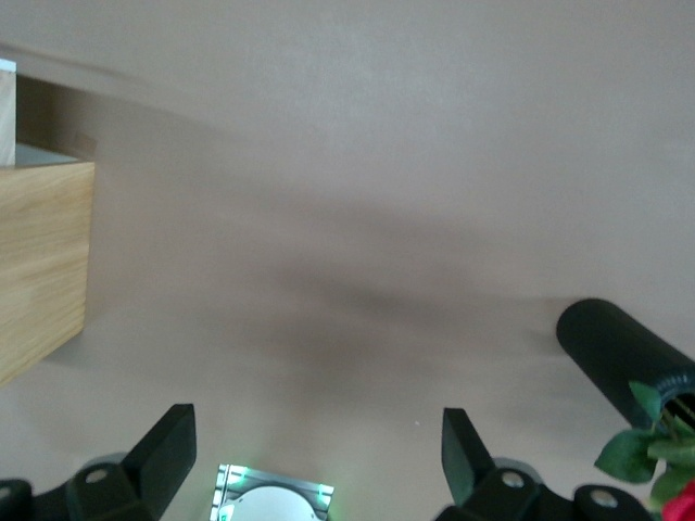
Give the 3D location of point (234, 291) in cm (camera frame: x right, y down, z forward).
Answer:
(-16.8, 4.2, 60.8)

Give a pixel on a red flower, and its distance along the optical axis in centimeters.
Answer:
[652, 452], 35.2 centimeters

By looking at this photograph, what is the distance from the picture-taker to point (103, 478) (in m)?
0.108

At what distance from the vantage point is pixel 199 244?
58.8 cm

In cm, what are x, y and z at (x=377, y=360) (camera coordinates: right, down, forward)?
(4.1, 14.9, 63.4)

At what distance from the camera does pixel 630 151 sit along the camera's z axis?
20.89 inches

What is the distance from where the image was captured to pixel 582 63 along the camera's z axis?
0.501 metres

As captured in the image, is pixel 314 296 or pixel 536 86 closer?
pixel 536 86

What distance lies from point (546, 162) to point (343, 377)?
41.7cm

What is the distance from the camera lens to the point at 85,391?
0.668 m

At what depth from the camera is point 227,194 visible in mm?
565

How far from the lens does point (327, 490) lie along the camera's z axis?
0.713 m

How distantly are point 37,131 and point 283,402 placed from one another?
511 mm

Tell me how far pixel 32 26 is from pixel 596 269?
0.792 metres

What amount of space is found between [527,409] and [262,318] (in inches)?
17.04

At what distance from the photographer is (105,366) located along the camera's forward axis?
65.3cm

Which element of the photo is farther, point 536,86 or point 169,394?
point 169,394
